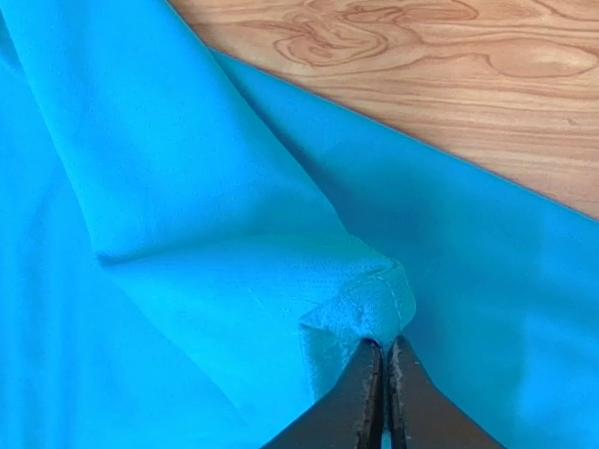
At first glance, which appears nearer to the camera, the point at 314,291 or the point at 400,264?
the point at 314,291

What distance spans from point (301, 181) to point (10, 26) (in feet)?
0.436

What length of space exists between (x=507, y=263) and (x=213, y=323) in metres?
0.123

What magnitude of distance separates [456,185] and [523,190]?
0.090 feet

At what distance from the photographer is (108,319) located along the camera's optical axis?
0.304m

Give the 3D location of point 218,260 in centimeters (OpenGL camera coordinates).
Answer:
(-3.1, -1.5, -26.5)

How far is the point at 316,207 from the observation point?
0.879 ft

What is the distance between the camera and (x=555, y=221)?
25.6 centimetres

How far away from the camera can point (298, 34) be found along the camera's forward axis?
0.272m

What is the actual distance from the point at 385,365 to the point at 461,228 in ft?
0.509

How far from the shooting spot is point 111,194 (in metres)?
0.283

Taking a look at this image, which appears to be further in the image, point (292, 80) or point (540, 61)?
point (292, 80)

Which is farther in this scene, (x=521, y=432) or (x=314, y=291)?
(x=521, y=432)

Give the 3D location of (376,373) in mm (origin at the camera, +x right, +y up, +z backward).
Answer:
(14, -27, -115)

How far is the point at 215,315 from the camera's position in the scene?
264mm

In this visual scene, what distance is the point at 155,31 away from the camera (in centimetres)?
27.7

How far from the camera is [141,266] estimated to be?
277 mm

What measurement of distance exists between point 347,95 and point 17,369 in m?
0.198

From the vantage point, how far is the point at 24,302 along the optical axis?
1.024 feet

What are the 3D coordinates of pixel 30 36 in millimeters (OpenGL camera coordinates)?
(-106, 75, -282)

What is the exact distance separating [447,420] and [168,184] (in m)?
0.207
